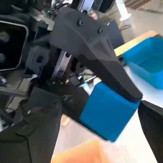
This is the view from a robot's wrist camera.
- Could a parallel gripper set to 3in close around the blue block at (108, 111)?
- Yes.
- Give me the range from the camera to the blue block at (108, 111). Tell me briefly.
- That's 4.0in.
